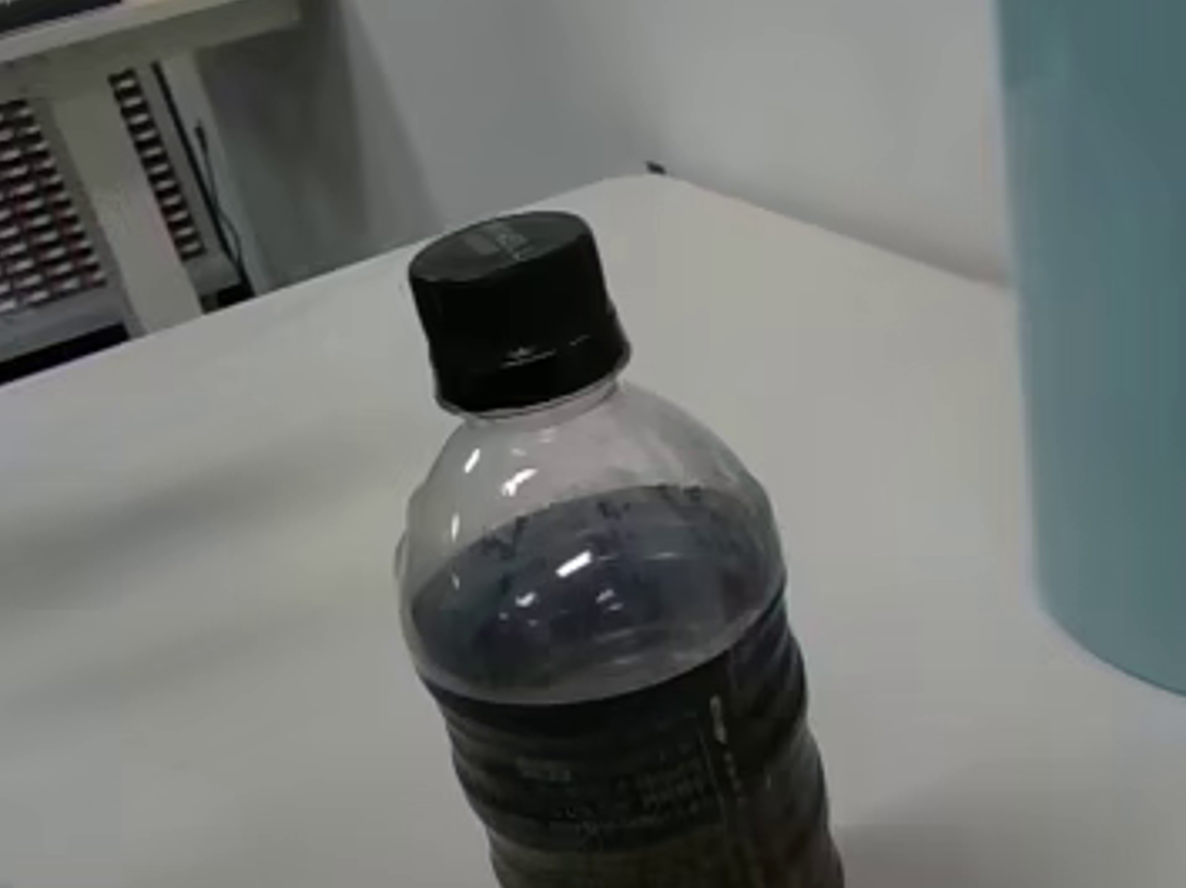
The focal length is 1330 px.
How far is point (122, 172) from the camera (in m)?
1.536
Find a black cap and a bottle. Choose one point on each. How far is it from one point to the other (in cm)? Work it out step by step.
Black cap: pixel (507, 309), depth ≈ 19.4 cm
Bottle: pixel (608, 645), depth ≈ 20.8 cm
Gap across the image ≈ 5.2 cm
Depth gap = 20.8 - 19.4 = 1.4 cm
Total distance = √(gap across the image² + depth gap²) = √(5.2² + 1.4²) = 5.4 cm
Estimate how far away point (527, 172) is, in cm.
116.2
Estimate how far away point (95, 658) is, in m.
0.494
